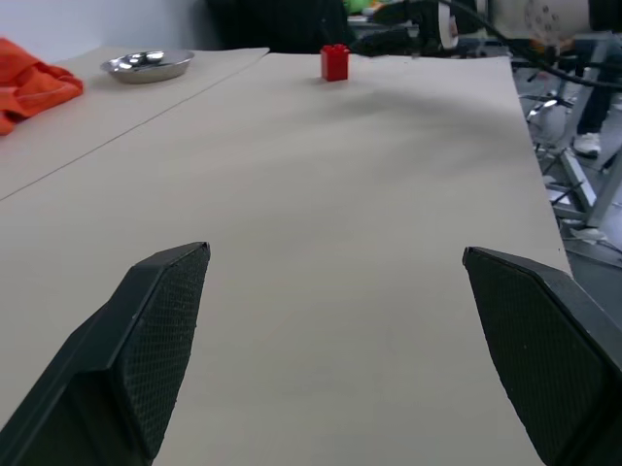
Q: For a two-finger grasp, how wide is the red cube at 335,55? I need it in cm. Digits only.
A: 3.7
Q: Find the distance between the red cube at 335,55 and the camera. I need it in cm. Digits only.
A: 53.1
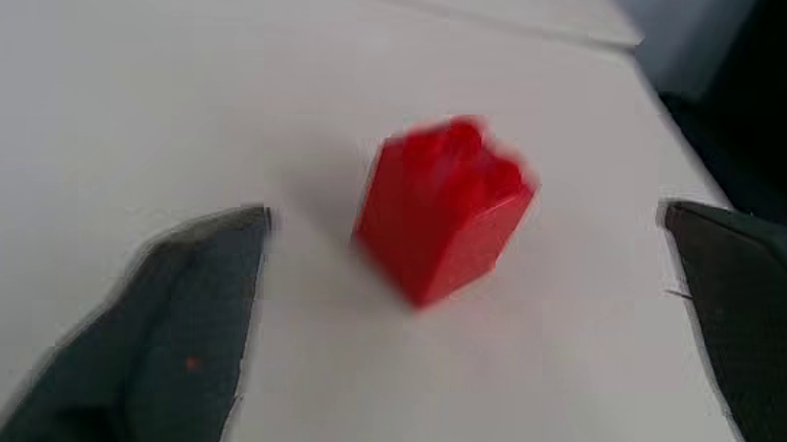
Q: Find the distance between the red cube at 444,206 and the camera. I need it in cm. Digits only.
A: 14.9
